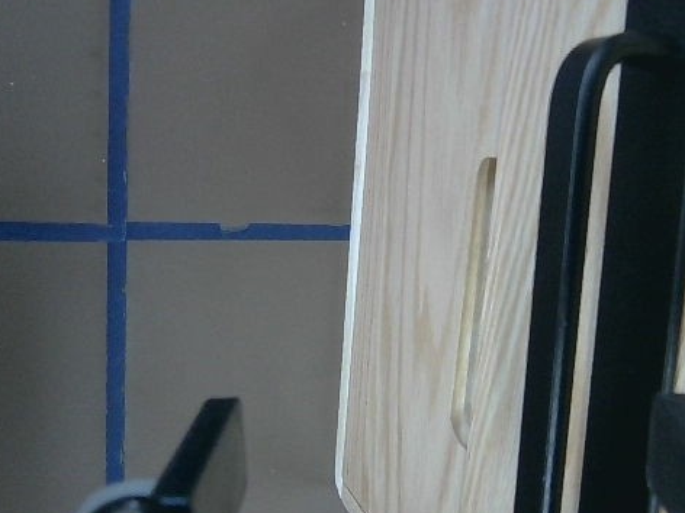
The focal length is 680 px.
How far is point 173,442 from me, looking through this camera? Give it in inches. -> 16.0in
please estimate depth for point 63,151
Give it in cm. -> 35.6cm
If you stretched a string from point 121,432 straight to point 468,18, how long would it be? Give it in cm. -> 29.0cm
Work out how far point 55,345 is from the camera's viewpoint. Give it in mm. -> 374mm
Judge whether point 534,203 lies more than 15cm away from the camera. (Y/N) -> Y
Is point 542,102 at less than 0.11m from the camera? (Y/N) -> N
